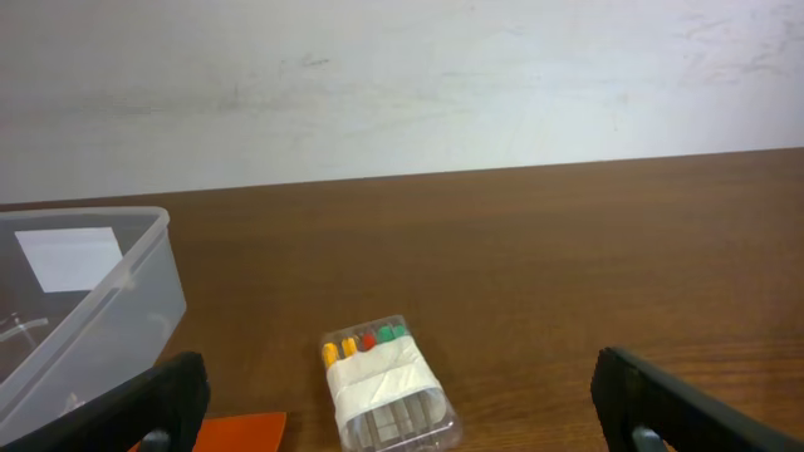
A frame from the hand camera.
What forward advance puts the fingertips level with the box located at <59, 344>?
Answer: Approx. 9.2 cm.
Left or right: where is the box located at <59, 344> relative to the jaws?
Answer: Pretty sure it's left.
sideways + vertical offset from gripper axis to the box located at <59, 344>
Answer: It's 18.1 cm left and 7.7 cm down in the gripper's frame.
